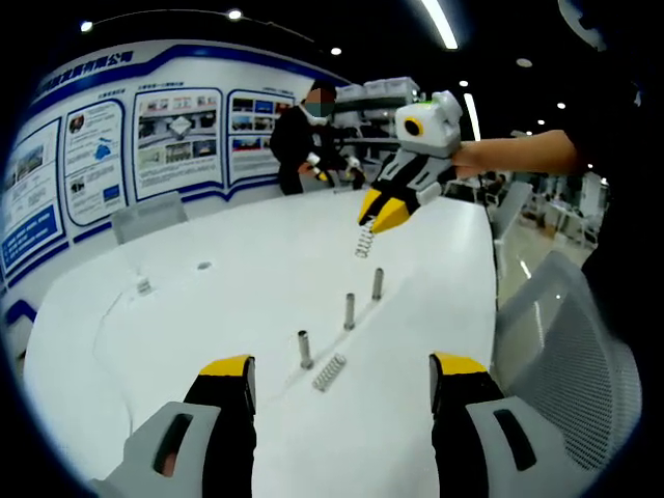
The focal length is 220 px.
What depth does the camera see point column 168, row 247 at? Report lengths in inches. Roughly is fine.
Roughly 23 in.
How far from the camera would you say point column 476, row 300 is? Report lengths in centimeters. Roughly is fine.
Estimated at 36 cm.
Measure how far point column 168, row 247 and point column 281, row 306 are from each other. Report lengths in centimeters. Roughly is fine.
About 54 cm, straight-line.
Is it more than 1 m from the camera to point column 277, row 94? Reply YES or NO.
YES
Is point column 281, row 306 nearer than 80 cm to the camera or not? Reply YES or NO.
YES
